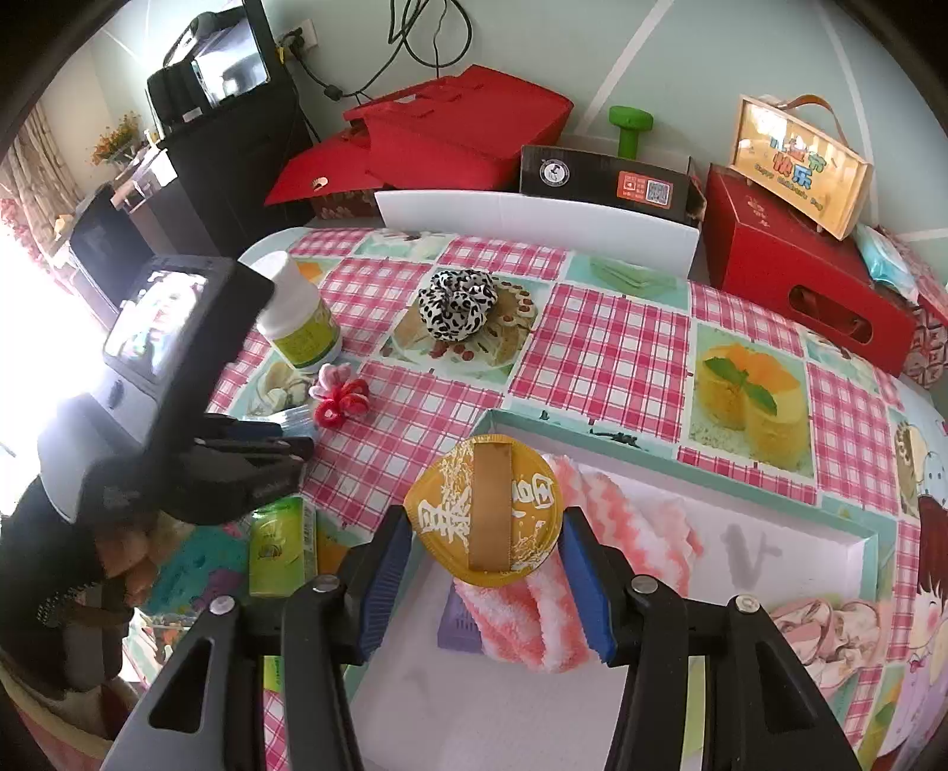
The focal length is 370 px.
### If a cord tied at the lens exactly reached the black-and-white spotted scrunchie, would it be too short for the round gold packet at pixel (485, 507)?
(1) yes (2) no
2

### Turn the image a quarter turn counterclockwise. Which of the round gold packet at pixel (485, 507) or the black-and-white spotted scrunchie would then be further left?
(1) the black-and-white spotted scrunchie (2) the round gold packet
1

